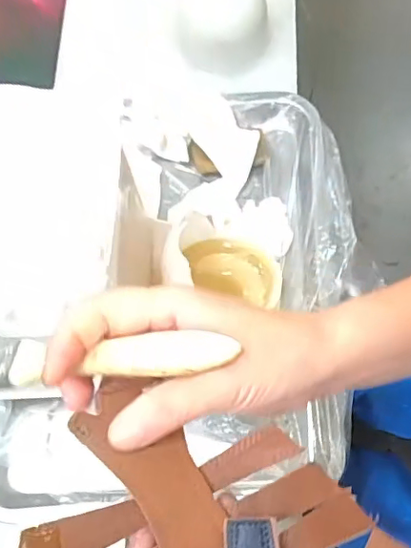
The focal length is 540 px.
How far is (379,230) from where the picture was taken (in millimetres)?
1375

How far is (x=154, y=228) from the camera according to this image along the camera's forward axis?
469 mm

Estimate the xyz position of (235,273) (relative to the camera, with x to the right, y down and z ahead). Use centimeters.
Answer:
(2.7, 0.5, 45.1)

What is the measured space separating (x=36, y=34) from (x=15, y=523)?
633mm

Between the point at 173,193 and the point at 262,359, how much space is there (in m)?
0.337

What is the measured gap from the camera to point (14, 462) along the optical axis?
40.7 centimetres

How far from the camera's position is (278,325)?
0.244 metres

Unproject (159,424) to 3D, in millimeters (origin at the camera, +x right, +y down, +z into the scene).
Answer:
(-19, 64, 222)

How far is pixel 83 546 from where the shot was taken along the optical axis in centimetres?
20.3

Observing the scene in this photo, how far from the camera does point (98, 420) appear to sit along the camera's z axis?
23.2 centimetres

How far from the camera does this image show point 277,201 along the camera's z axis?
49.9cm

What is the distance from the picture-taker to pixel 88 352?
240mm

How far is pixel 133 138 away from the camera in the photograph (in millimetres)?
560

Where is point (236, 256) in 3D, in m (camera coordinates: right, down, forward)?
(0.029, -0.009, 0.453)

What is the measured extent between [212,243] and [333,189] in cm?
11.4
